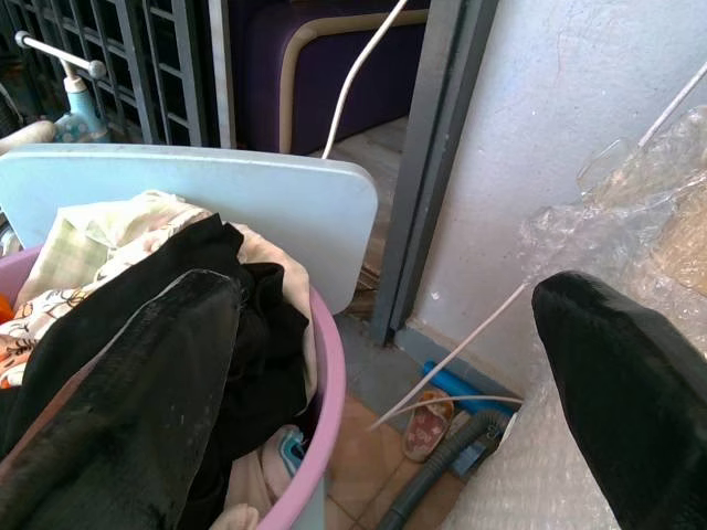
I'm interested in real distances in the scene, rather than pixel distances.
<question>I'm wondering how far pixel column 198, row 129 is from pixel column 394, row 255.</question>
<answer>I'd say 2.5 ft.</answer>
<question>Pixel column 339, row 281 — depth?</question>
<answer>It's 1.8 ft away.</answer>
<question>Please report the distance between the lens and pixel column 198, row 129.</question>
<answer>It's 4.4 ft away.</answer>
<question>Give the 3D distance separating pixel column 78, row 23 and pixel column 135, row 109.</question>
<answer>Somewhere around 1.0 ft.</answer>
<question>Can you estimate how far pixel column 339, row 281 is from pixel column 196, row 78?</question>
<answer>They're about 3.3 ft apart.</answer>
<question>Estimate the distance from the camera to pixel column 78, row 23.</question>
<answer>Estimated at 4.6 ft.</answer>
